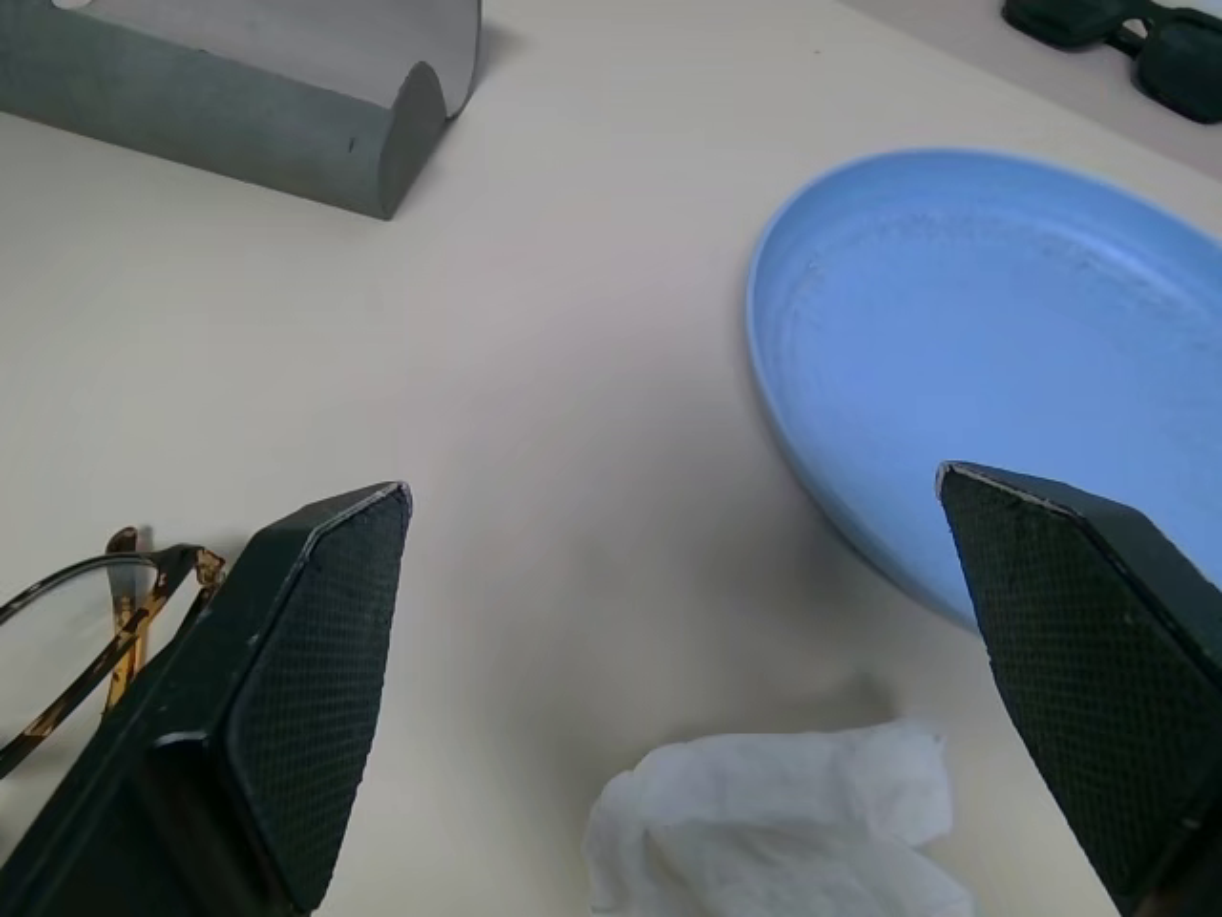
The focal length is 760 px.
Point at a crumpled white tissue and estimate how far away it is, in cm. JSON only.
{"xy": [774, 822], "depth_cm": 14.0}
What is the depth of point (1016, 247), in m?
0.28
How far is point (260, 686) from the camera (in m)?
0.06
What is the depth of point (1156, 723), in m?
0.06
